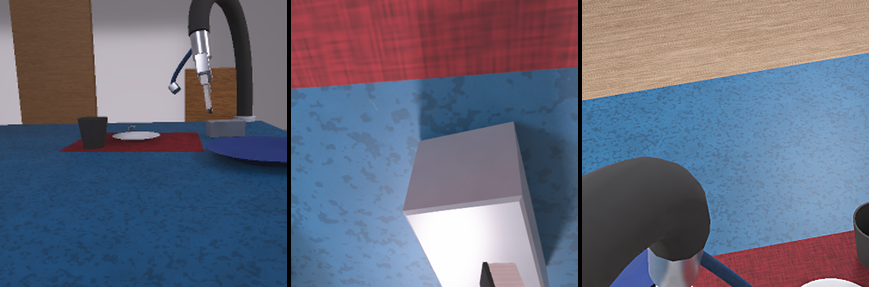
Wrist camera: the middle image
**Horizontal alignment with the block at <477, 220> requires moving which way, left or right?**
right

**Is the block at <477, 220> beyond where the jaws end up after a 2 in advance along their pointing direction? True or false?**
false

